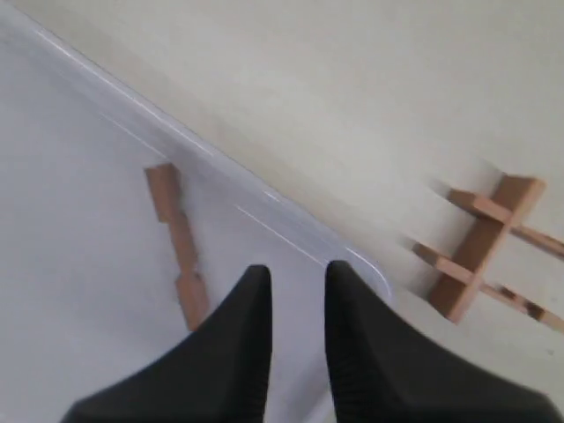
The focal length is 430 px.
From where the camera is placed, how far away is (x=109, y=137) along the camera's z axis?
19.8cm

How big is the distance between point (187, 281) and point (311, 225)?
0.063 metres

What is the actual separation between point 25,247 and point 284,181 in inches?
4.80

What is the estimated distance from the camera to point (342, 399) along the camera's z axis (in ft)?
0.321

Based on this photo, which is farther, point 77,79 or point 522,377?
point 522,377

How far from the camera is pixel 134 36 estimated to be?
197 millimetres

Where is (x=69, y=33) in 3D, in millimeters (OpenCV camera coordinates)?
(-94, -71, 195)

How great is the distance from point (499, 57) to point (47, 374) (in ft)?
0.862

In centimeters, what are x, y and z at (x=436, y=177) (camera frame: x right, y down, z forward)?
(7.6, -0.8, 21.3)

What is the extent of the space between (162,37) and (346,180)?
108 millimetres

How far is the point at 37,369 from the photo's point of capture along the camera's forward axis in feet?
0.679

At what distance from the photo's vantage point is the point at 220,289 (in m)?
0.209

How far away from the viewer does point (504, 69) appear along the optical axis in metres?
0.211

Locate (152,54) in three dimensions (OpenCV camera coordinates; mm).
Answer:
(-59, -64, 198)

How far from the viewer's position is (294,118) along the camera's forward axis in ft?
0.674

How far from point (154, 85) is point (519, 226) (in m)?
0.178

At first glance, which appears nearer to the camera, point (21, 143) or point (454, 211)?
point (21, 143)

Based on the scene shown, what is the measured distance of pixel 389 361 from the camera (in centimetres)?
6.8

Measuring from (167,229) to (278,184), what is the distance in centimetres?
5.6

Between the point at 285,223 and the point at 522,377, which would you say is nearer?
the point at 285,223

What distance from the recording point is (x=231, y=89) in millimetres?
202
